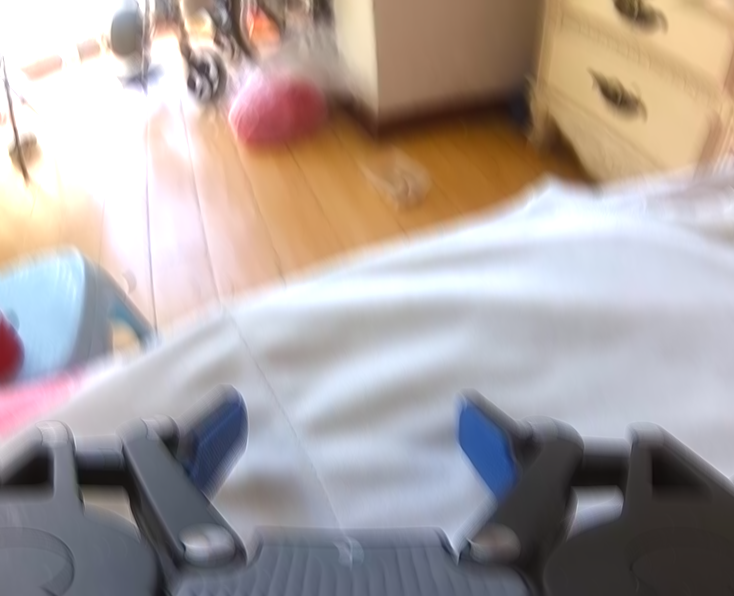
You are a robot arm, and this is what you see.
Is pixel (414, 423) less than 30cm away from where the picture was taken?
Yes.
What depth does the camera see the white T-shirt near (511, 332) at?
18.8cm.
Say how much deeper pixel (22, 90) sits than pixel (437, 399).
151.5cm.
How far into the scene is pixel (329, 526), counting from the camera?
13.9cm.
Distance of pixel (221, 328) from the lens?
19.2cm.
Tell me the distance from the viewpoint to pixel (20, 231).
107.7cm.
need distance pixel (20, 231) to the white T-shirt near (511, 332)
136.1cm.
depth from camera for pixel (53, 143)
140.7cm.
